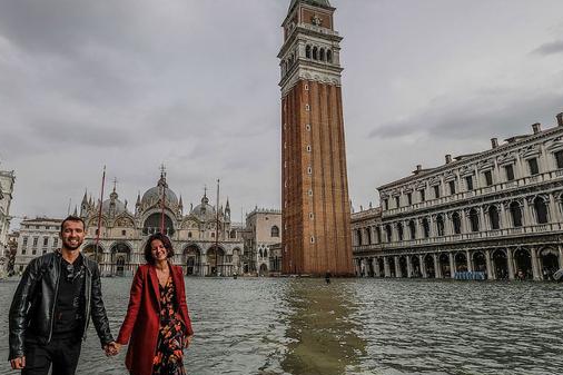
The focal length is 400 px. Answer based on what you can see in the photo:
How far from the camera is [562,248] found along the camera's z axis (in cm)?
3027

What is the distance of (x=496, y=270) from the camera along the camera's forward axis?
1412 inches

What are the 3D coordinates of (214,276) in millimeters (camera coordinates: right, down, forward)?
(-11606, 15193, 67420)

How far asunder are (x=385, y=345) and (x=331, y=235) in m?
41.0

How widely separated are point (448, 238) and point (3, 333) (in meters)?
39.1

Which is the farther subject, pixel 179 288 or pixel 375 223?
pixel 375 223

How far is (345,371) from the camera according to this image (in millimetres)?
4745

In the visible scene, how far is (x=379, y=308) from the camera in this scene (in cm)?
1193

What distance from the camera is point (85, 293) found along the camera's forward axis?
136 inches

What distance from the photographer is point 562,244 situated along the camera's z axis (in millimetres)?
30198

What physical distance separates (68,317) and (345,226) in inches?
1804

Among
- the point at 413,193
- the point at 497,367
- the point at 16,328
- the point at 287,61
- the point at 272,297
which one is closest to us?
the point at 16,328

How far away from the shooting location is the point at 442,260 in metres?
41.4

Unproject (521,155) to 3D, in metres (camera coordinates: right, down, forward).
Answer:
(19.13, -2.56, 33.66)

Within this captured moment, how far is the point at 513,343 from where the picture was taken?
6563mm

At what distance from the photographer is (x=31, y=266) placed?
331 centimetres

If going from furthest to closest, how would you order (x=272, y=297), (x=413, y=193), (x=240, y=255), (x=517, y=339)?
(x=240, y=255), (x=413, y=193), (x=272, y=297), (x=517, y=339)

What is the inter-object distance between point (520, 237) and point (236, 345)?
108 feet

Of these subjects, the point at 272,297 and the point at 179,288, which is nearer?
the point at 179,288

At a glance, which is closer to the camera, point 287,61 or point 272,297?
point 272,297

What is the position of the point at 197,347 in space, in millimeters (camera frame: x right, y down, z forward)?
(-1301, 2464, 6030)

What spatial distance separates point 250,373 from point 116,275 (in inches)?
2455

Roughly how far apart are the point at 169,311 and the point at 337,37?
56114 millimetres
